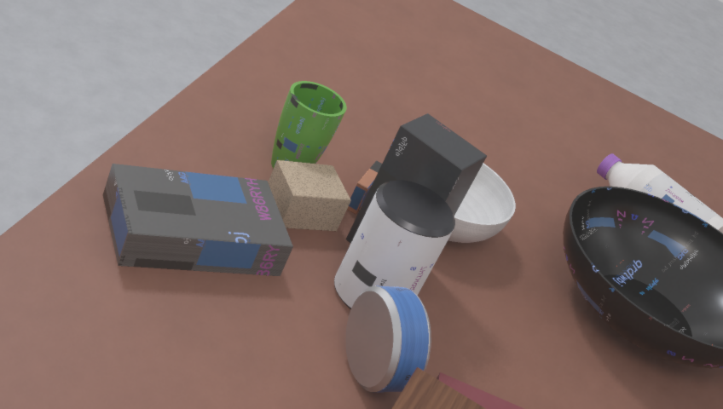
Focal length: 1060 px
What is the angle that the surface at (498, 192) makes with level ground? 81 degrees
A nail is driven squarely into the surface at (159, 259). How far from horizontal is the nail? 0 degrees
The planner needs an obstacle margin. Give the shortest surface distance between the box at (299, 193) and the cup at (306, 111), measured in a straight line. 1.7 cm
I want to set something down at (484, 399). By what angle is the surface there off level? 0 degrees
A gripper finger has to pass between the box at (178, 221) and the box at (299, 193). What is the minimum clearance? 1.8 cm
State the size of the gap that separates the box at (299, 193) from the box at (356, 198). 2.4 cm
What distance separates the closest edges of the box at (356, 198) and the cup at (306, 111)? 4.6 cm
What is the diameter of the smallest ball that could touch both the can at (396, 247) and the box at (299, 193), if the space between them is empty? 5.1 cm
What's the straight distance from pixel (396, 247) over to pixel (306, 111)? 19.3 cm
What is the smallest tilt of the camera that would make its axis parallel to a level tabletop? 32 degrees
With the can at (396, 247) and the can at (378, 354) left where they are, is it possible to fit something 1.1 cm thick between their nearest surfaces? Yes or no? yes
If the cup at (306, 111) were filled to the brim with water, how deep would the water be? 8.0 cm
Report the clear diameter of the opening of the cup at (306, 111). 5.2 cm
